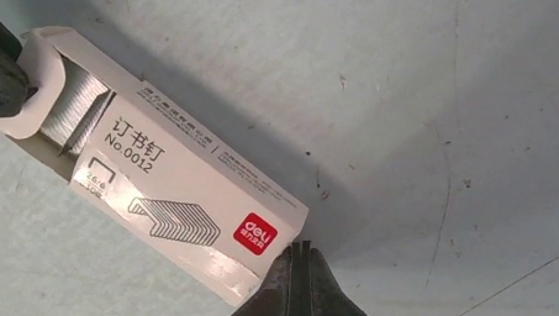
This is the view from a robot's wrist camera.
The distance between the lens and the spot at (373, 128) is 0.134 m.
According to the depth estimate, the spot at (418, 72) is 0.127 m from the camera.
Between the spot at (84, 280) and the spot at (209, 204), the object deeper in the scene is the spot at (84, 280).
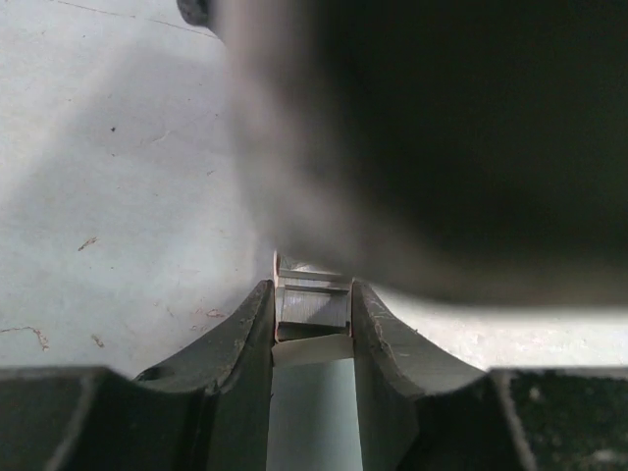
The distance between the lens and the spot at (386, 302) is 0.159 m.
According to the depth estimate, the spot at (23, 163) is 0.169 m from the camera.
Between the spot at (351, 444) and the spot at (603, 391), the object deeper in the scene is the spot at (351, 444).
